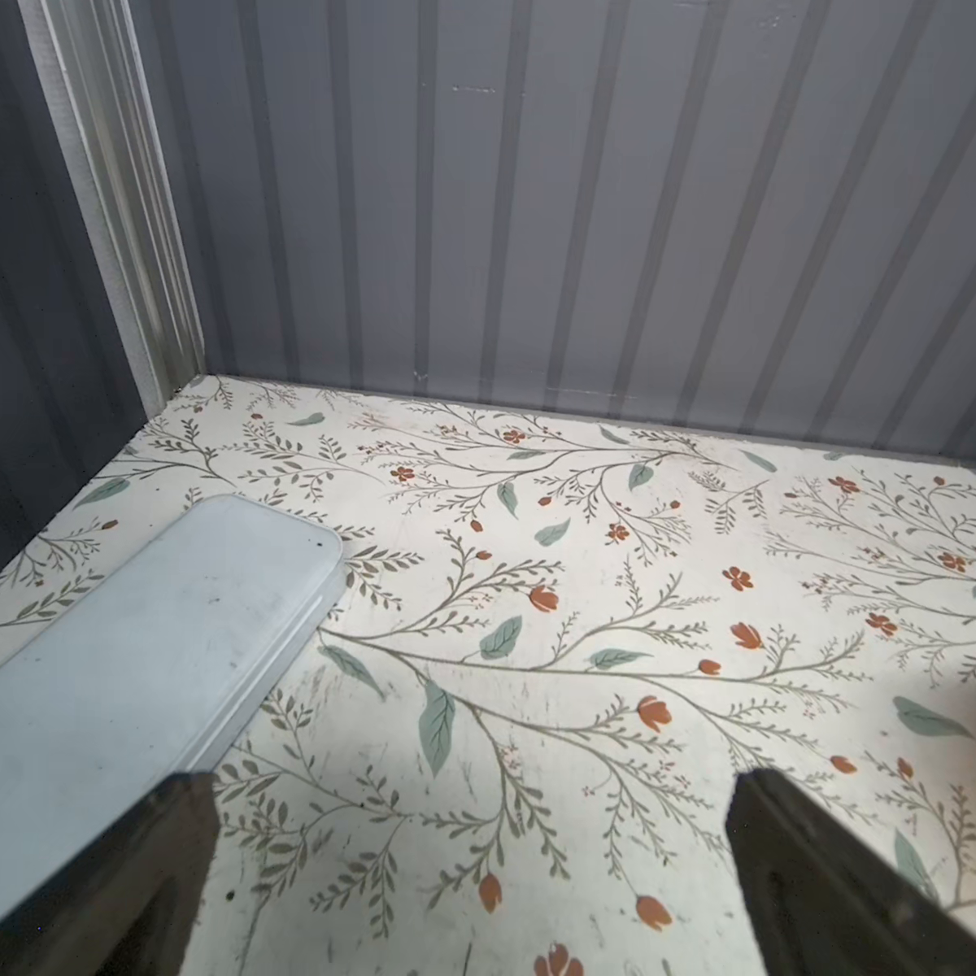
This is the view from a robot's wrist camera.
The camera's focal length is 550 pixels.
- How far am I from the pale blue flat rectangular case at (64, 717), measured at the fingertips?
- That's about 18 cm.
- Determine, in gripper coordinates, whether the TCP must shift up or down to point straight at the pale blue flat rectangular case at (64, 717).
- Go down.
